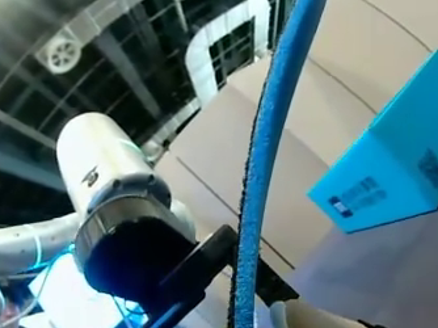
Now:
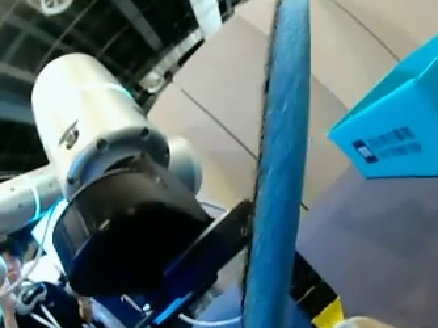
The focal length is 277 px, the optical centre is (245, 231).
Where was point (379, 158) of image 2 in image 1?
[353, 211]
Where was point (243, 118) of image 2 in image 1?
[235, 187]
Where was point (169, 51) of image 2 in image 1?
[168, 120]
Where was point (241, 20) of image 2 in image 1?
[235, 90]
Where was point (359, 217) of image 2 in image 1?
[337, 268]
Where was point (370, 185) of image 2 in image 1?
[349, 239]
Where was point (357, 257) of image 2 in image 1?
[332, 303]
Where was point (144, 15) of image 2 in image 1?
[145, 82]
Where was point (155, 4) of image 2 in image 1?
[155, 72]
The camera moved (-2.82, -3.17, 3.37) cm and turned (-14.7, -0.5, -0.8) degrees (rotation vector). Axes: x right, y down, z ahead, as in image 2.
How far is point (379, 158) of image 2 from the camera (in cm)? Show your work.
Same point in image 1: (353, 211)
Lens distortion: too large to triangulate
Depth ≈ 45.9 cm
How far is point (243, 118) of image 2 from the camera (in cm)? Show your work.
Same point in image 1: (235, 187)
Lens distortion: too large to triangulate
Depth ≈ 172.7 cm
